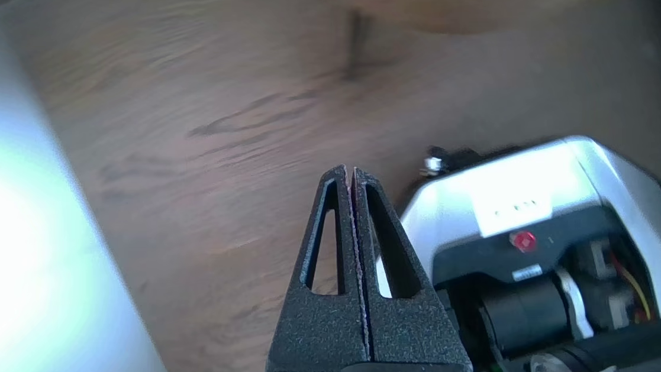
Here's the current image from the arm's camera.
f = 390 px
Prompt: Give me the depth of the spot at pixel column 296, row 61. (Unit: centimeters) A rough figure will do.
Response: roughly 77cm

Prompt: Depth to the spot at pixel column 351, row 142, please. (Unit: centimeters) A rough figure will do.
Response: roughly 79cm

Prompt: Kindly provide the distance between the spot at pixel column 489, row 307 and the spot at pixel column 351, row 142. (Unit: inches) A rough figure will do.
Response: roughly 15in

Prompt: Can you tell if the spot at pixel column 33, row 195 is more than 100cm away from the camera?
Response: no

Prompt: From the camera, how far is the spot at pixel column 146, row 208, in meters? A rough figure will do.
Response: roughly 0.80m

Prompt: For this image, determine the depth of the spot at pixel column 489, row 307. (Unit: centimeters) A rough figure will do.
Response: roughly 62cm

